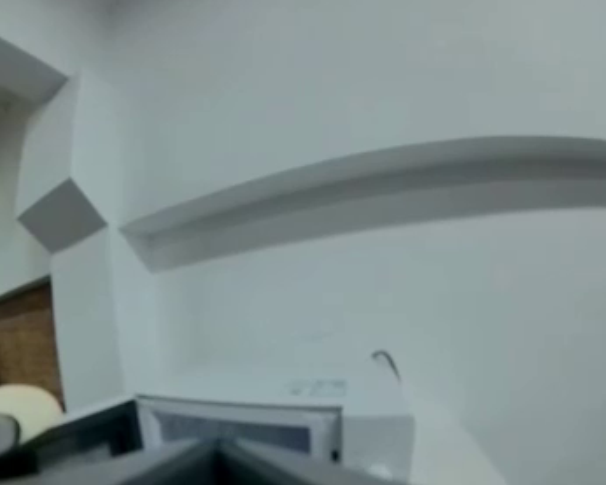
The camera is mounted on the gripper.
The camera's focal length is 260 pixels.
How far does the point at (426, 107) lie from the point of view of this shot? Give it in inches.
26.9
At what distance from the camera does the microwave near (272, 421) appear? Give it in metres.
0.291
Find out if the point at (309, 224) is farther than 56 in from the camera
No.
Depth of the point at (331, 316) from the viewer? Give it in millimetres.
757
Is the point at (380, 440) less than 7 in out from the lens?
No.
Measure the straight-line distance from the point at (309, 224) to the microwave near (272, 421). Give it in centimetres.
60.5
